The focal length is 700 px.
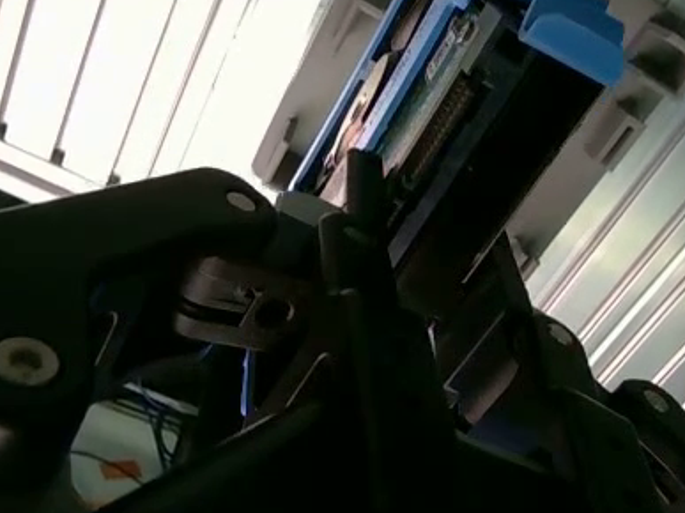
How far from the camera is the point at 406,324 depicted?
0.099m

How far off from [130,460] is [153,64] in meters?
1.256

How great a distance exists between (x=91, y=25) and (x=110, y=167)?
0.304 feet

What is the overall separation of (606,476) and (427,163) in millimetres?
70

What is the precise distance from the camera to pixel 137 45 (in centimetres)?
44.2

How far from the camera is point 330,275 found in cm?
10.6

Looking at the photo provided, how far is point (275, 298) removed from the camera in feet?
0.372

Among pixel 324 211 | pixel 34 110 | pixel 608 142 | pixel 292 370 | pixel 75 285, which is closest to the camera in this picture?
pixel 75 285

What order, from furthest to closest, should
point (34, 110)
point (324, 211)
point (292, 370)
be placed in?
point (34, 110)
point (324, 211)
point (292, 370)

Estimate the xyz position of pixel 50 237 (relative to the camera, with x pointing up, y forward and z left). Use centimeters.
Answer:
(0.2, 8.8, 3.6)

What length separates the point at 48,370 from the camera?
7.2cm

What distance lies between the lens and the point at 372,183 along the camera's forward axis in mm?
134

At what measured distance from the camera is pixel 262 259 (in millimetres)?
112

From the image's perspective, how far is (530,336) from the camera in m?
0.122

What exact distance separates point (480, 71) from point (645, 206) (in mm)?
392

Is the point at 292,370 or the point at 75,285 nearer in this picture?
the point at 75,285

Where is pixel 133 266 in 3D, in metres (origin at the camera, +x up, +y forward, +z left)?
(-0.001, 0.093, 0.027)

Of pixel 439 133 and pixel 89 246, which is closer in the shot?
pixel 89 246

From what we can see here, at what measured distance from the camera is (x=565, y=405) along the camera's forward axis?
99mm

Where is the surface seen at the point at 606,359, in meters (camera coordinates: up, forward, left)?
(-0.081, 0.539, -0.207)

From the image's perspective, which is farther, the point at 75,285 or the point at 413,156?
the point at 413,156
